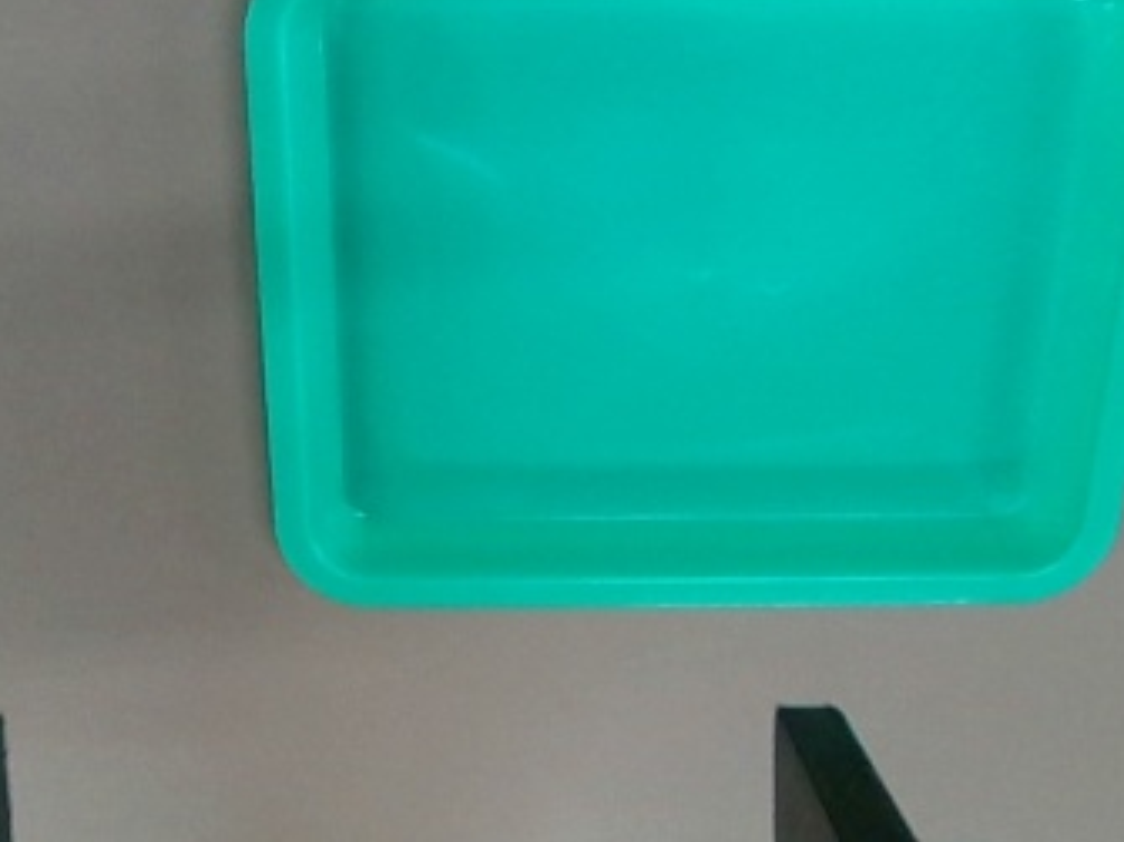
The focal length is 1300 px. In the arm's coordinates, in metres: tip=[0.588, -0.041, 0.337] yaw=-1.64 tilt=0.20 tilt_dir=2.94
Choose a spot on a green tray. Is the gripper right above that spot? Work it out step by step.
Green tray: at (712, 270)
Spot straight below the gripper: (461, 140)
Error right in the image ≈ 0.096 m
Error up in the image ≈ -0.051 m
Image right, in the arm's axes = (cos(yaw), sin(yaw)) = (cos(-1.64), sin(-1.64)) = (-0.069, -0.998)
Image up, in the arm's axes = (-sin(yaw), cos(yaw)) = (0.998, -0.069)
Move = error right × image right + error up × image up = 0.096 × (-0.069, -0.998) + (-0.051) × (0.998, -0.069) = (-0.058, -0.092) m
Target = tip + move = (0.588, -0.041) + (-0.058, -0.092) = (0.530, -0.133) m
Length of the move = √((-0.058)² + (-0.092)²) = 0.109 m
Lined up (within 0.02 m)? 0.109 ≥ 0.02, so no
